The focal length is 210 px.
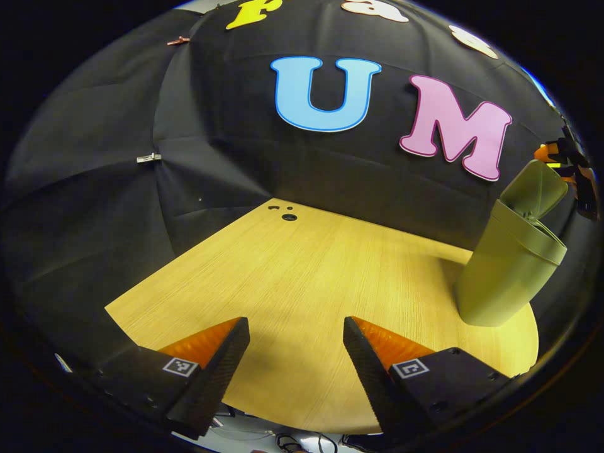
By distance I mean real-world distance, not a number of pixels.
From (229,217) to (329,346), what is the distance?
69.1 cm

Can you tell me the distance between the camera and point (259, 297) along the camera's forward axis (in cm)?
35.7

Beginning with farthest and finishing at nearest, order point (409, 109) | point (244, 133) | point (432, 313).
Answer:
point (244, 133) → point (409, 109) → point (432, 313)

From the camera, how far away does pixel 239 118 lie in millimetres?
592

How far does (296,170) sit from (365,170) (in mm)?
232

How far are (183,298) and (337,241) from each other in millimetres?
442

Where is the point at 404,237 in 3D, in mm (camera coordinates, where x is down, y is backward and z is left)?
(43, -669, -374)

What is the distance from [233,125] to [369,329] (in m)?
0.760

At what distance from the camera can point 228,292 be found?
355 millimetres

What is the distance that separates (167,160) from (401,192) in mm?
829

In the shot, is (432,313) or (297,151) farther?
(297,151)

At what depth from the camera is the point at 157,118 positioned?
0.478 meters

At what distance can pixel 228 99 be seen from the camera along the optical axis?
0.552 m

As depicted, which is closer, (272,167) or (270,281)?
(270,281)

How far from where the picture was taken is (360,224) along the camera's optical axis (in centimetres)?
71.9

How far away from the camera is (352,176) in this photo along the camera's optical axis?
61.8 cm

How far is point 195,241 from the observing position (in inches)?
30.47

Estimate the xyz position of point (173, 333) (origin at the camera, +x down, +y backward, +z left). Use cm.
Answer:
(20.0, -23.7, 21.1)

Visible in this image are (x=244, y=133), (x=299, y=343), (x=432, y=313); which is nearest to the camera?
(x=299, y=343)

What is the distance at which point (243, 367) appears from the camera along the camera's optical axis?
217mm

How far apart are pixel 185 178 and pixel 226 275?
1.683 ft

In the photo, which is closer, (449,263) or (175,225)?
(449,263)

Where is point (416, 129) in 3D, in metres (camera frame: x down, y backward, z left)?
(-0.322, -0.453, -0.333)
